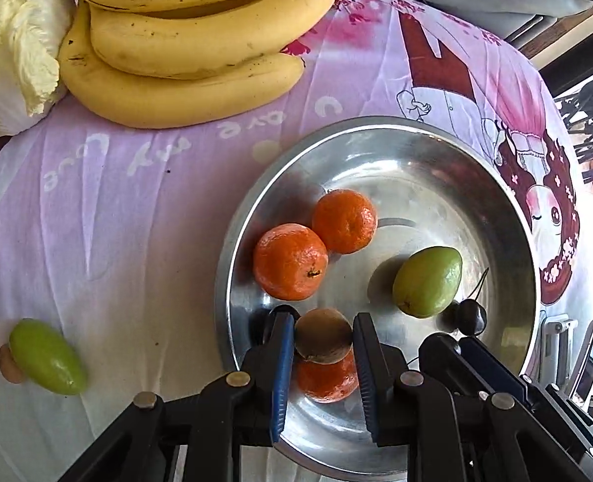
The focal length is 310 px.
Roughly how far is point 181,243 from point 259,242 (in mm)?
49

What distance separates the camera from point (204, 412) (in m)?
0.065

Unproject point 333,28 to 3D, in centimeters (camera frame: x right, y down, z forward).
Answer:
(2.8, -18.7, 21.8)

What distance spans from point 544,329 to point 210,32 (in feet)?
1.179

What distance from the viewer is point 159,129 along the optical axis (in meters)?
0.174

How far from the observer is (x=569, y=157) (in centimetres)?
26.3

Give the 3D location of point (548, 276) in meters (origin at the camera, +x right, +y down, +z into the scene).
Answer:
(0.243, 0.034, 0.218)

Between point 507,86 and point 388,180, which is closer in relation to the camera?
point 388,180

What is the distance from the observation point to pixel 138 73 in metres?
0.135

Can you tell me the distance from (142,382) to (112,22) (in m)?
0.202

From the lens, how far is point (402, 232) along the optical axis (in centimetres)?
19.6

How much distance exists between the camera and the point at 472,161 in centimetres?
18.4

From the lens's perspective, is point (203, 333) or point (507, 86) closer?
point (203, 333)

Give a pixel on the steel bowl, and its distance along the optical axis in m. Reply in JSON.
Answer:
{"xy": [426, 137], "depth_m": 0.178}

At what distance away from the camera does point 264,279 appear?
0.485ft

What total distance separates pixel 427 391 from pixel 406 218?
0.148 meters

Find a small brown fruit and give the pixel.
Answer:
[7, 362]

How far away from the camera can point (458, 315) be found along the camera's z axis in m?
0.186

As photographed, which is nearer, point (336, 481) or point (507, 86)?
point (336, 481)
